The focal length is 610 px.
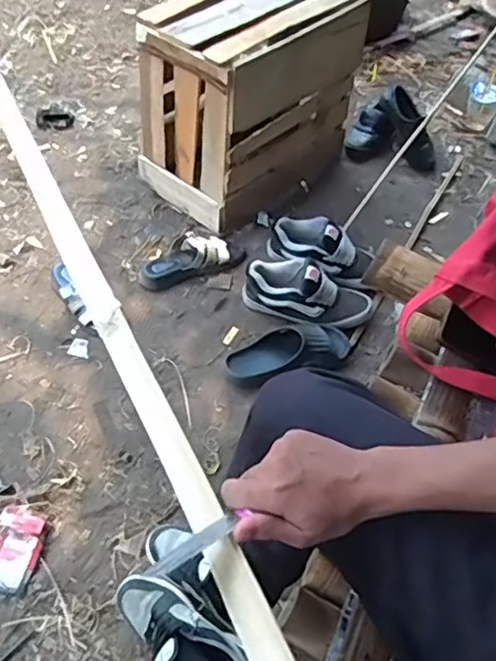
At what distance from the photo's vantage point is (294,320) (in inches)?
51.04

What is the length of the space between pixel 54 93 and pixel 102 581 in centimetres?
143.7

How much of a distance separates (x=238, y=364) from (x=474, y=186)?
35.96 inches

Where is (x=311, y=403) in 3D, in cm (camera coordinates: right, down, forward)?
(6.0, 6.9, 58.9)

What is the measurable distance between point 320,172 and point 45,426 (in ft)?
3.255

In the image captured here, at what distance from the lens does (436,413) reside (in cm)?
63.2

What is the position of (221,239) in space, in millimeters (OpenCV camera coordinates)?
(-63, -216, 1433)

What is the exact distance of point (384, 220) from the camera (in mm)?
1568

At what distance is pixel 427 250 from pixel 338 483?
1.186 m

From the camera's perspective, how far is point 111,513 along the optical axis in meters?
1.060

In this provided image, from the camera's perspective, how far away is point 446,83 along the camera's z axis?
1903 millimetres

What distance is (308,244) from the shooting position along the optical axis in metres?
1.352

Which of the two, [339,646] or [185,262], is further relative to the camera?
[185,262]

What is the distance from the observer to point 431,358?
2.213 feet

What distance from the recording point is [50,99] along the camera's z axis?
1790mm

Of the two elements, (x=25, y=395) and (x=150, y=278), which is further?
(x=150, y=278)

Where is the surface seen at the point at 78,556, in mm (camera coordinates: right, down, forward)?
(-285, 379, 1013)

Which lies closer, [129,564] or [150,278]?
[129,564]

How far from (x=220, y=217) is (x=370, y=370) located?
1.671 feet

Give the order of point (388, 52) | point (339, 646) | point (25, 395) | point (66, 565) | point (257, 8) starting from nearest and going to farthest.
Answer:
point (339, 646), point (66, 565), point (25, 395), point (257, 8), point (388, 52)

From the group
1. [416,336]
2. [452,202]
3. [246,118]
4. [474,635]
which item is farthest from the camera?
[246,118]

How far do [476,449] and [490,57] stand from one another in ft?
6.302

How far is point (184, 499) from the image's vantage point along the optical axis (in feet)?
1.648
